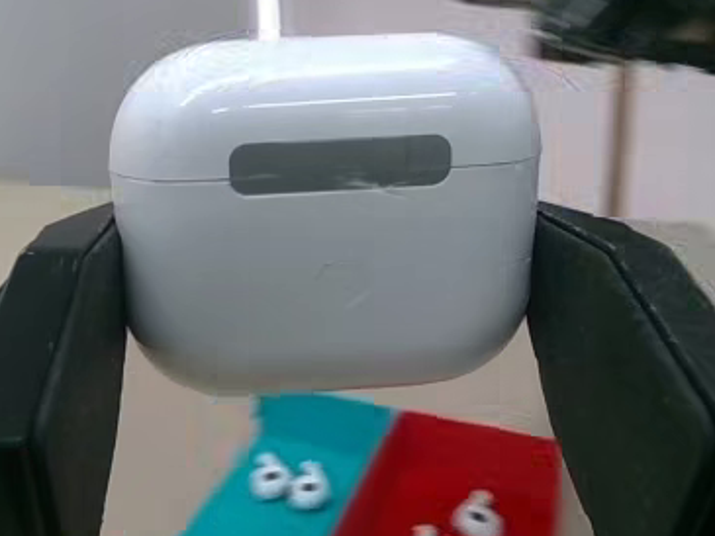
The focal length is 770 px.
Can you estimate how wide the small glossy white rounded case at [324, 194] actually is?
~4.8 centimetres

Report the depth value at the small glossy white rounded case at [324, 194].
~8.7 centimetres

